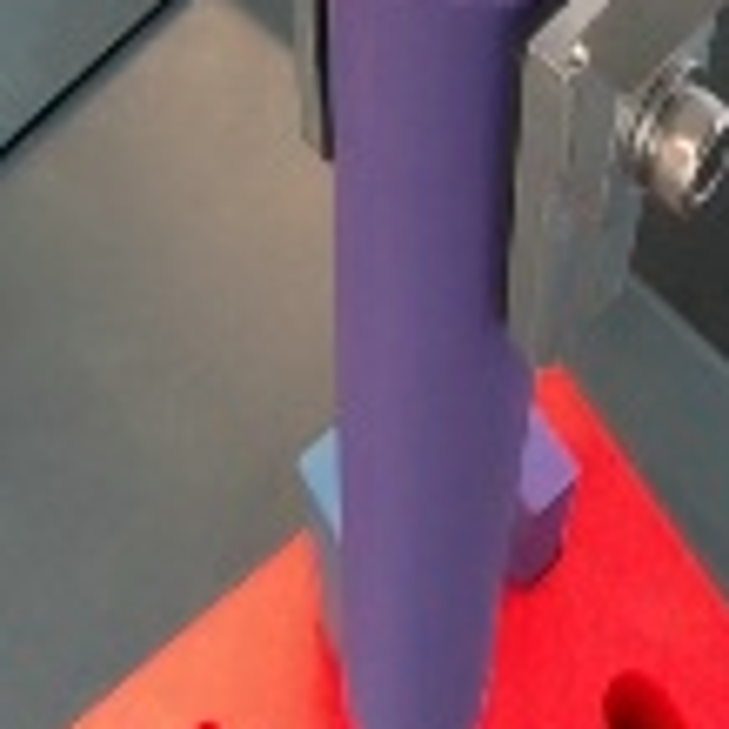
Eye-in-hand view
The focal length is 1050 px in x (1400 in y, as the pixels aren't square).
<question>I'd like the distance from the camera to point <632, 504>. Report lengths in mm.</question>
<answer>402 mm</answer>
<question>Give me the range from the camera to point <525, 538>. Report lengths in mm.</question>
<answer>363 mm</answer>
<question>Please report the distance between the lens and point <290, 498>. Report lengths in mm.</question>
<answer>464 mm</answer>
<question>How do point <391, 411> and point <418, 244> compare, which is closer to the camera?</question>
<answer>Point <418, 244></answer>
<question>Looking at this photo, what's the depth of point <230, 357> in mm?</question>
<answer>493 mm</answer>
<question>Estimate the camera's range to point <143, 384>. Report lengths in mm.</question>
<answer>489 mm</answer>
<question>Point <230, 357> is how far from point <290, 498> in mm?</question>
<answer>63 mm</answer>
